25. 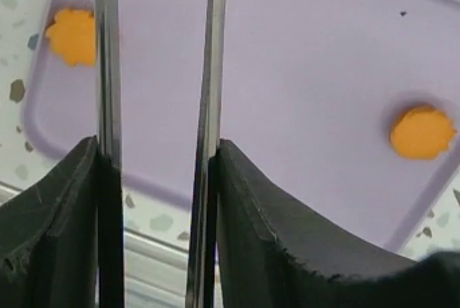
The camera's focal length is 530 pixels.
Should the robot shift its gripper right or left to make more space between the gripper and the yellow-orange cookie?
Left
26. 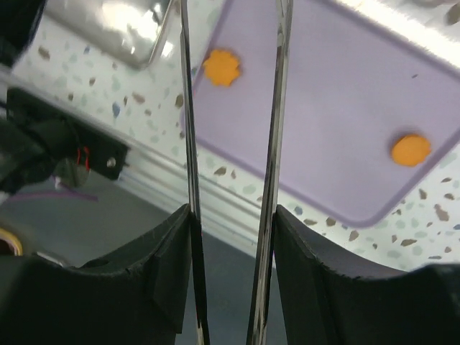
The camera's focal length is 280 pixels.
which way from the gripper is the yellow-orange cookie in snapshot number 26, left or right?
Right
